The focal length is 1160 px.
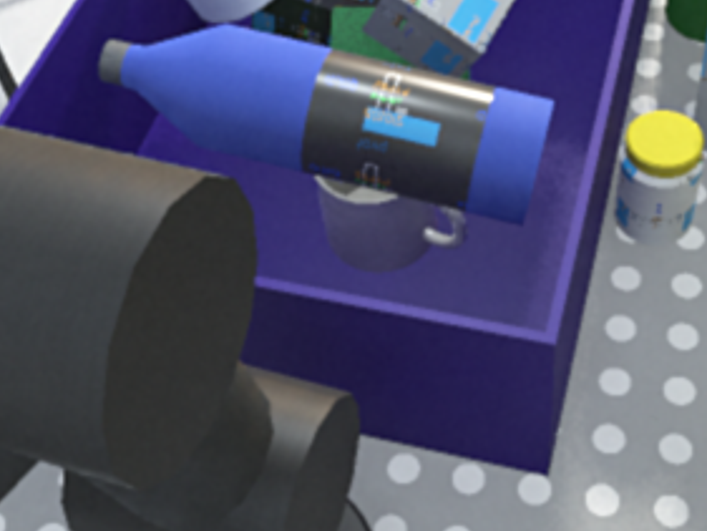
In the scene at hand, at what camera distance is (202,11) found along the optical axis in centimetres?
93.4

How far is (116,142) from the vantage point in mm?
954

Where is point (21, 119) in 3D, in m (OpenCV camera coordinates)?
(-0.230, -0.101, 0.814)

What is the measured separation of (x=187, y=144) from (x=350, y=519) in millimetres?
384

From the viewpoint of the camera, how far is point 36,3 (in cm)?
255.1

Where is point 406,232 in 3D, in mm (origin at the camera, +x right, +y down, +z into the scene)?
(39, -24, 861)

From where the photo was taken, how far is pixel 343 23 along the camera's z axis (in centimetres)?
92.0

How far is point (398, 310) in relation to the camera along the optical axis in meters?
0.673

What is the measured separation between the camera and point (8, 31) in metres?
2.507

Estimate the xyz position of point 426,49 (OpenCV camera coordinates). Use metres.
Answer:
(0.054, -0.161, 0.858)

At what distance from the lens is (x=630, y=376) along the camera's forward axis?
0.822 metres

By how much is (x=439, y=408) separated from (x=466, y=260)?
0.562 feet

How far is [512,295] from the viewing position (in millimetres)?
868

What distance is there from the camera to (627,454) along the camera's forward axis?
78.9 centimetres
